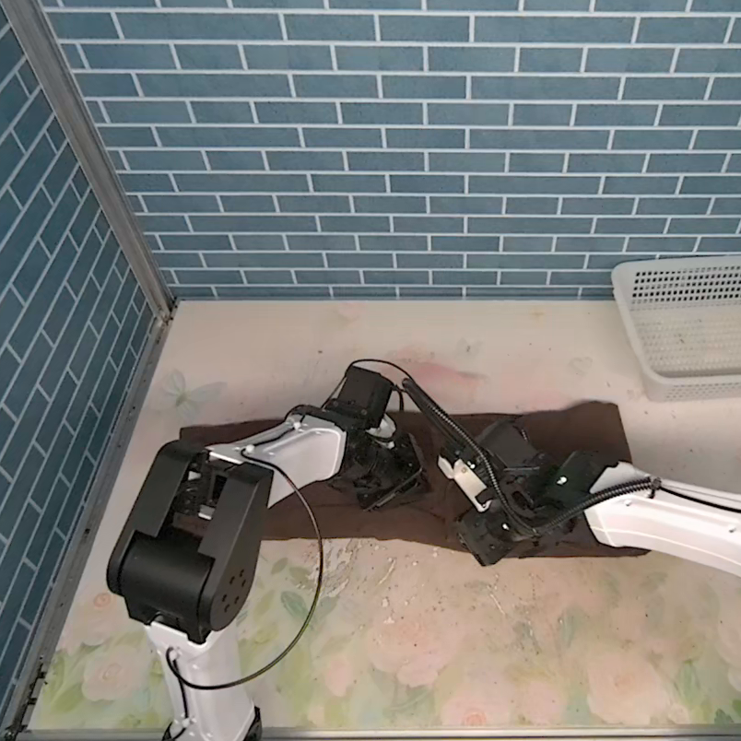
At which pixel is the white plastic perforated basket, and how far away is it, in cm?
(710, 327), 120.0 cm
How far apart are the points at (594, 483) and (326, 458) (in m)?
0.265
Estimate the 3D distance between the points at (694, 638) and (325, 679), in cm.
46.3
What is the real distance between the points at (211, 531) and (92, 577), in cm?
52.8
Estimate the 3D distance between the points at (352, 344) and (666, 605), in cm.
64.7
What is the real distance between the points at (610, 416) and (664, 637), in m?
0.323
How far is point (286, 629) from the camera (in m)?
0.866
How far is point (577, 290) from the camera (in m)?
1.270
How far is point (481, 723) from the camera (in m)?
0.798
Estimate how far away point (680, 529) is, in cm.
54.8
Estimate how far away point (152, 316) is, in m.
1.262
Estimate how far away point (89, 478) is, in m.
1.046
